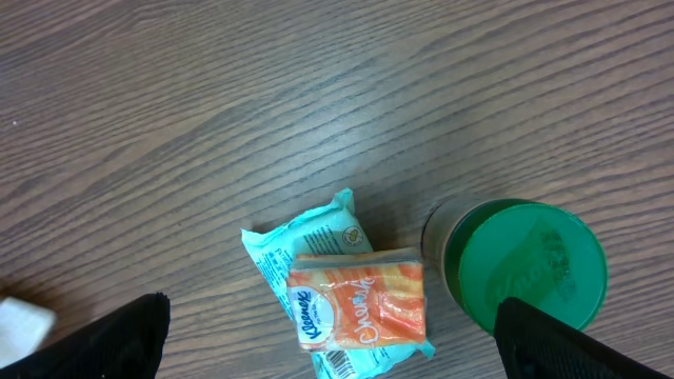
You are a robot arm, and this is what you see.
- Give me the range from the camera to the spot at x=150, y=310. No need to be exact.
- About 9 centimeters.
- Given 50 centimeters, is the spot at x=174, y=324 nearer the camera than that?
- yes
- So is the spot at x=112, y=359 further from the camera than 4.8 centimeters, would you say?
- yes
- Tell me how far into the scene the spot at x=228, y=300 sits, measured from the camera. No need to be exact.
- About 25 centimeters.
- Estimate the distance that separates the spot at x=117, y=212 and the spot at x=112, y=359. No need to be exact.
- I get 21 centimeters.
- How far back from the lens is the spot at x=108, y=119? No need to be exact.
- I'd estimate 25 centimeters.
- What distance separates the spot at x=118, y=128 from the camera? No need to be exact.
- Approximately 25 centimeters.
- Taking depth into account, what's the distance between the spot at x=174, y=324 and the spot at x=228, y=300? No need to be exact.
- Looks like 4 centimeters.
